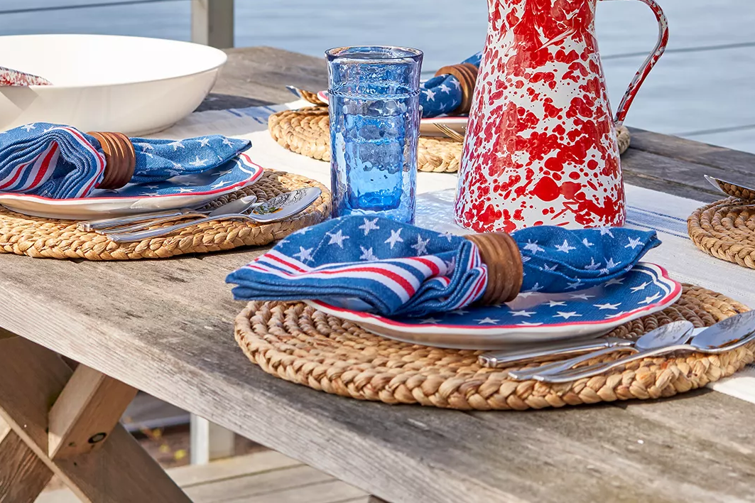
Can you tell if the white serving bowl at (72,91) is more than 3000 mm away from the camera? No.
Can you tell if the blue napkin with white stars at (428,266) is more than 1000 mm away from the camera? Yes.
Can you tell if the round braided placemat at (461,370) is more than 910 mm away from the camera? Yes.
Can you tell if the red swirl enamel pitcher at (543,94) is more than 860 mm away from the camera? Yes.
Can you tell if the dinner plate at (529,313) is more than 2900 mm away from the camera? No.
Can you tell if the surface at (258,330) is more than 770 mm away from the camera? Yes.
